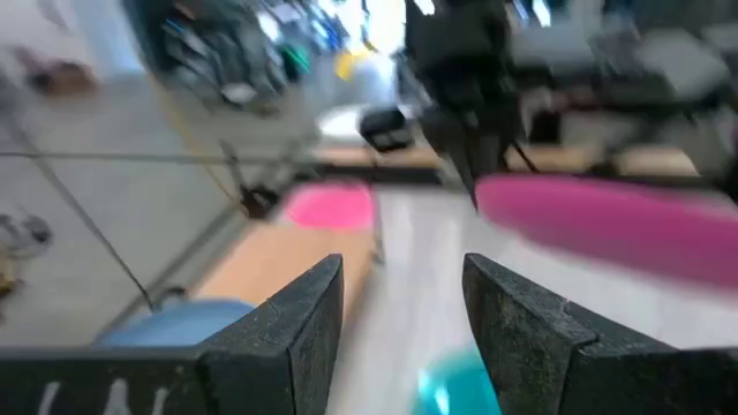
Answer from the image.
**Which would the camera see as farther away: the point at <467, 390> or the point at <386, 263>? Reply in plain English.**
the point at <386, 263>

**Along the viewing direction, how far away is the point at <231, 311>? Reply in plain English.**
Close to 14.7 inches.

**Give me the difference in range between the point at <368, 246> and the point at <487, 91>, the first being farther. Reply in plain English.**
Around 8.3 inches, I think.

**I'd like the distance from the camera to the point at <232, 233>. Reply in plain English.**
Close to 84.6 inches.

**Tell me the distance between the point at <232, 233> and the point at <467, 390>. Reply in plain English.**
Straight line: 78.8 inches.

